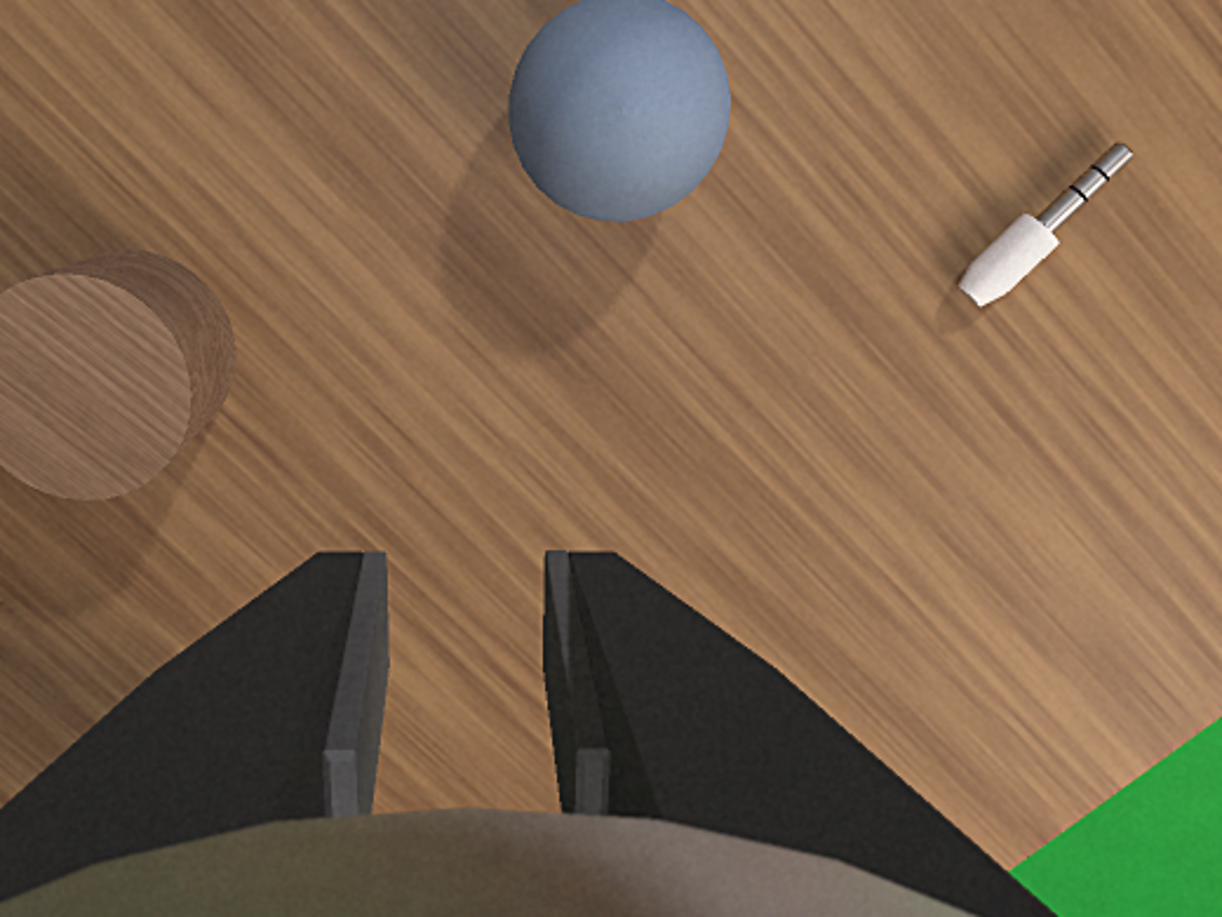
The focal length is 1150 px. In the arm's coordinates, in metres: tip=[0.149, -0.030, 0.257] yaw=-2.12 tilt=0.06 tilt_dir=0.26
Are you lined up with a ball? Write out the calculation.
Ball: at (619, 106)
Going straight down, the gripper lands at: (499, 256)
Error right in the picture: about 0.028 m
Error up in the picture: about 0.042 m
Picture right, in the arm's axes = (cos(yaw), sin(yaw)) = (cos(-2.12), sin(-2.12)) = (-0.522, -0.853)
Picture up, in the arm's axes = (-sin(yaw), cos(yaw)) = (0.853, -0.522)
Move = error right * picture right + error up * picture up = 0.028 * (-0.522, -0.853) + 0.042 * (0.853, -0.522) = (0.021, -0.046) m
Goal = tip + move = (0.149, -0.030) + (0.021, -0.046) = (0.170, -0.076) m
Distance to move = sqrt(0.021^2 + (-0.046)^2) = 0.051 m
Lined up (within 0.02 m)? 0.051 >= 0.02, so no
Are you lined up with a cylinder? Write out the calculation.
Cylinder: at (97, 372)
Going straight down, the gripper lands at: (499, 256)
Error right in the picture: about -0.103 m
Error up in the picture: about -0.025 m
Picture right, in the arm's axes = (cos(yaw), sin(yaw)) = (cos(-2.12), sin(-2.12)) = (-0.522, -0.853)
Picture up, in the arm's axes = (-sin(yaw), cos(yaw)) = (0.853, -0.522)
Move = error right * picture right + error up * picture up = -0.103 * (-0.522, -0.853) + (-0.025) * (0.853, -0.522) = (0.032, 0.101) m
Goal = tip + move = (0.149, -0.030) + (0.032, 0.101) = (0.181, 0.071) m
Distance to move = sqrt(0.032^2 + 0.101^2) = 0.106 m
Lined up (within 0.02 m)? 0.106 >= 0.02, so no
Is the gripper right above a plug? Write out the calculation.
Plug: at (1035, 233)
Going straight down, the gripper lands at: (499, 256)
Error right in the picture: about 0.147 m
Error up in the picture: about 0.008 m
Picture right, in the arm's axes = (cos(yaw), sin(yaw)) = (cos(-2.12), sin(-2.12)) = (-0.522, -0.853)
Picture up, in the arm's axes = (-sin(yaw), cos(yaw)) = (0.853, -0.522)
Move = error right * picture right + error up * picture up = 0.147 * (-0.522, -0.853) + 0.008 * (0.853, -0.522) = (-0.070, -0.130) m
Goal = tip + move = (0.149, -0.030) + (-0.070, -0.130) = (0.079, -0.160) m
Distance to move = sqrt((-0.070)^2 + (-0.130)^2) = 0.148 m
Lined up (within 0.02 m)? 0.148 >= 0.02, so no
